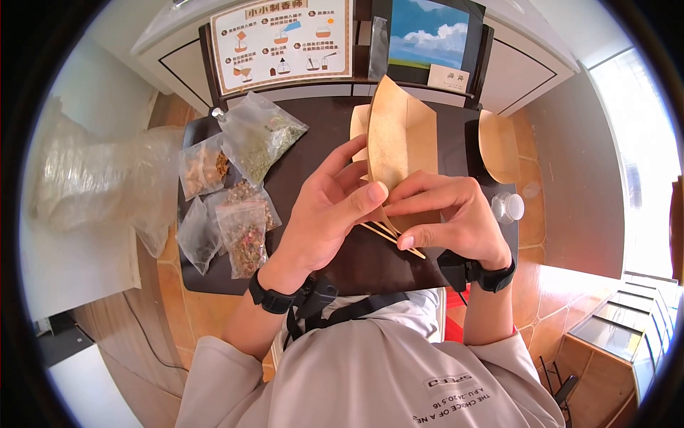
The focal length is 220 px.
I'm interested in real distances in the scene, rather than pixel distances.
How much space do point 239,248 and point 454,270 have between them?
0.343 metres

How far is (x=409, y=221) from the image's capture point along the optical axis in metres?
0.241

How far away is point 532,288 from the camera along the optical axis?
43.65 inches

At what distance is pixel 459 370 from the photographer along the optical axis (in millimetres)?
197

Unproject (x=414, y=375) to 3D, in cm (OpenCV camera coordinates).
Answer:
(7.0, 16.1, 19.9)

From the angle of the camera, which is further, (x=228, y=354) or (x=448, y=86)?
(x=448, y=86)

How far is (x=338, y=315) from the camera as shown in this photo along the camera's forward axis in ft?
1.254

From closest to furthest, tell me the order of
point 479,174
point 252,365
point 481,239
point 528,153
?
point 481,239, point 252,365, point 479,174, point 528,153

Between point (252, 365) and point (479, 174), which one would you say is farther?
point (479, 174)

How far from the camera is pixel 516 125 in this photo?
1.261m

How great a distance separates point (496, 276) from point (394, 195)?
14.8cm

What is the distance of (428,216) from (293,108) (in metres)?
0.339

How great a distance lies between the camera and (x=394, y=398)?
0.170 m

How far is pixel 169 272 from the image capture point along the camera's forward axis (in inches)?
39.22

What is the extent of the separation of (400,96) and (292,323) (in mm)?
424

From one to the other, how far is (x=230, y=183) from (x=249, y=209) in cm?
9.0

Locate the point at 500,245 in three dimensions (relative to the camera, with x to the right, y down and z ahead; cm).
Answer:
(15.2, 1.5, 18.6)

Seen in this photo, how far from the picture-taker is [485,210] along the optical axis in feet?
0.581

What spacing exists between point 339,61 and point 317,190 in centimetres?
34.9

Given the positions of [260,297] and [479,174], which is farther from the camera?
[479,174]

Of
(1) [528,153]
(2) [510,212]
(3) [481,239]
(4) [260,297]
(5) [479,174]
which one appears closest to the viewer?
(3) [481,239]

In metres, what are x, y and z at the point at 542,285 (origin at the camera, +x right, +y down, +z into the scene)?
(1.452, 0.416, 1.153)

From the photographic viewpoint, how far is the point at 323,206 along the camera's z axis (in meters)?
0.196
